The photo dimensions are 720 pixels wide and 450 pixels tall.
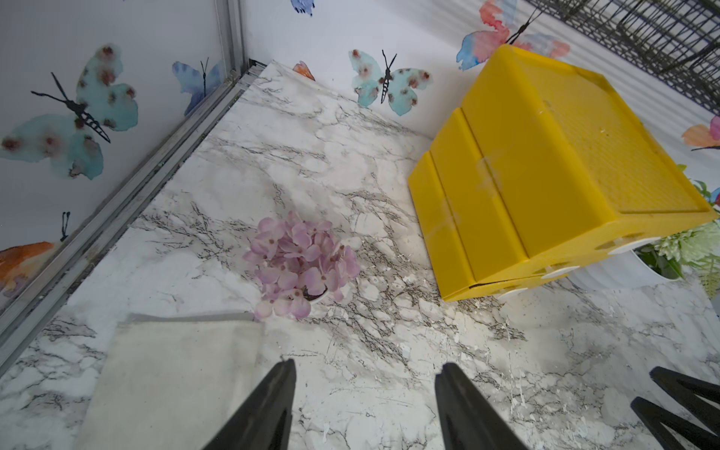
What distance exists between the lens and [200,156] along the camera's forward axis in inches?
13.72

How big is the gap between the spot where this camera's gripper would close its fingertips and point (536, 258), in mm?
218

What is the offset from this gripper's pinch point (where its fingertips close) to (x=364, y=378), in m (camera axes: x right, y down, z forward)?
(0.001, 0.111, 0.197)

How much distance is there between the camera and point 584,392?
371 millimetres

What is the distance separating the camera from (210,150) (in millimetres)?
357

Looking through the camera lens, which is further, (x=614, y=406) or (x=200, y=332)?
(x=614, y=406)

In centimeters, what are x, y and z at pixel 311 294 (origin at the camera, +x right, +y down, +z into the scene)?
(-4.8, 5.7, 23.3)

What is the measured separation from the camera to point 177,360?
0.237 m

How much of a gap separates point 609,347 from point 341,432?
0.468m

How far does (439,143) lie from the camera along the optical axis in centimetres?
35.7

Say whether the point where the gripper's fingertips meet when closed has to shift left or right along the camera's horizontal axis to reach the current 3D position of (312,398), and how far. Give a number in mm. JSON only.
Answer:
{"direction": "left", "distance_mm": 55}

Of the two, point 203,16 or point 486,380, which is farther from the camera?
point 203,16

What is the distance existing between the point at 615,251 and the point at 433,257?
0.201 m

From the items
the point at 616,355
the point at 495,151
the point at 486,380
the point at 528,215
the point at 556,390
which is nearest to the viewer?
the point at 528,215

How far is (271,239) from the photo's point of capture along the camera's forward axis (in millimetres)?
219

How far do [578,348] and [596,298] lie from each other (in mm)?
124

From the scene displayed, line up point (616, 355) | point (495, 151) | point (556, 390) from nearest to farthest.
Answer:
point (495, 151) → point (556, 390) → point (616, 355)

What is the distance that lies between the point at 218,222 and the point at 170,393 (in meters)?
0.172

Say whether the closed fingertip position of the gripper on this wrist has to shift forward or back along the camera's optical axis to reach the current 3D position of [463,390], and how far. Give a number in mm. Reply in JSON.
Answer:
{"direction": "back", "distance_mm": 20}

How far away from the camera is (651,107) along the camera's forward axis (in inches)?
15.55

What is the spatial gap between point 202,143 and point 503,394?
0.524m

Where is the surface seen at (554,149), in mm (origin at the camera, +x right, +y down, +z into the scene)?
(163, -63, 215)

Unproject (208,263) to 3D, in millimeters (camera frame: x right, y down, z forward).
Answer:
(-180, 37, 293)

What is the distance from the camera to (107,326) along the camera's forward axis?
0.783 ft

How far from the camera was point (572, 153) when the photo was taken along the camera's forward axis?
8.16 inches

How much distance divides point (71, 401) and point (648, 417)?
51.7cm

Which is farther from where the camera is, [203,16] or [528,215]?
[203,16]
